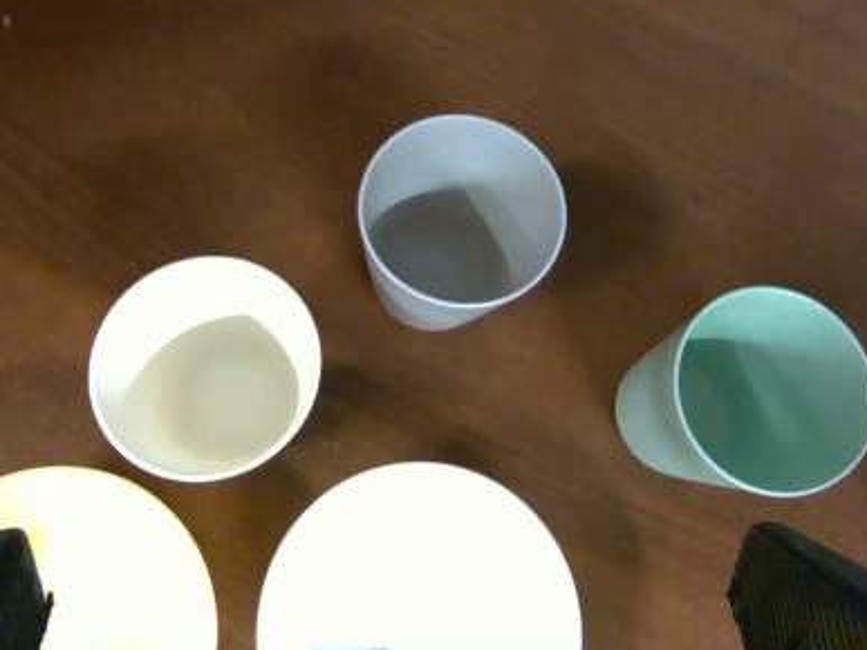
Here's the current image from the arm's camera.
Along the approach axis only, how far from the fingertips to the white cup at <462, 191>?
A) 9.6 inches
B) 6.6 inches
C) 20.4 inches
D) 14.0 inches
A)
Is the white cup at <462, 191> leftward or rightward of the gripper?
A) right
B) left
A)
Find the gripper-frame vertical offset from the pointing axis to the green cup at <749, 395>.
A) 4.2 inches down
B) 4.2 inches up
A)
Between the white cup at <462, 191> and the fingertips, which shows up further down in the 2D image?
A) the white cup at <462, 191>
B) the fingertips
B)
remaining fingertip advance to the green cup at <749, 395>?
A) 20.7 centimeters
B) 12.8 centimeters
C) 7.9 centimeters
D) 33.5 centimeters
A)
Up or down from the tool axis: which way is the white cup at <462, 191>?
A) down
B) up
A)
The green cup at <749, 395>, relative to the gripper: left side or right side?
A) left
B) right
B)
